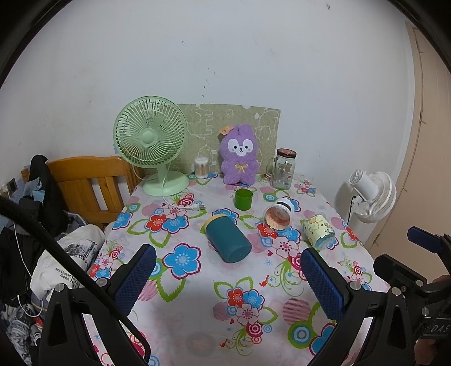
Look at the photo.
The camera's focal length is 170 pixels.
Wedging a spacer between the pale yellow cartoon cup @ (318, 231) and the purple plush toy, should it be placed just right or left of the pale yellow cartoon cup @ (318, 231) in the image?
1. left 2. right
Answer: 1. left
If y coordinates were measured upward from the bottom edge of the photo, which of the purple plush toy or the dark teal cup @ (227, 239) would have the larger y?
1. the purple plush toy 2. the dark teal cup
Answer: 1. the purple plush toy
A gripper starting at the camera moves straight at a fixed speed. Which of the pale yellow cartoon cup @ (318, 231) or the purple plush toy takes less time to reach?
1. the purple plush toy 2. the pale yellow cartoon cup
Answer: 2. the pale yellow cartoon cup
In a depth map where nearer surfaces are rendered brighter, which of the purple plush toy or the dark teal cup @ (227, 239) would appear darker?
1. the dark teal cup 2. the purple plush toy
Answer: 2. the purple plush toy
If the white floor fan @ (372, 194) tows the small green cup @ (243, 199) behind it, which way is the pair heading in the image, left or right?
1. right 2. left
Answer: 1. right
After swapping the pale yellow cartoon cup @ (318, 231) with the purple plush toy, is the pale yellow cartoon cup @ (318, 231) on the right or left side of the purple plush toy, as seen by the camera?
1. left 2. right
Answer: 1. left
